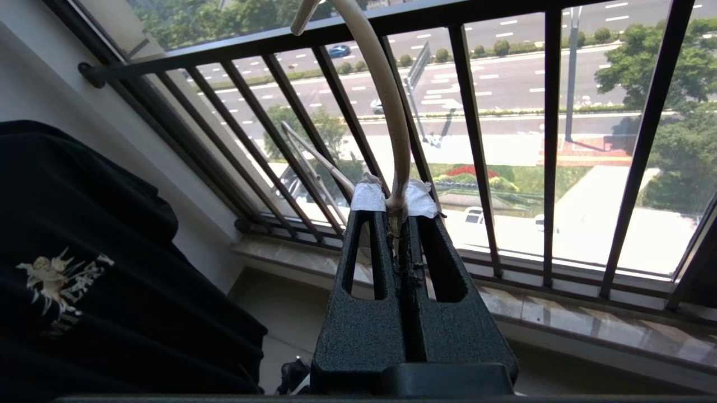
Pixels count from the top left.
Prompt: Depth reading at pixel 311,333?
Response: approx. 1.53 m

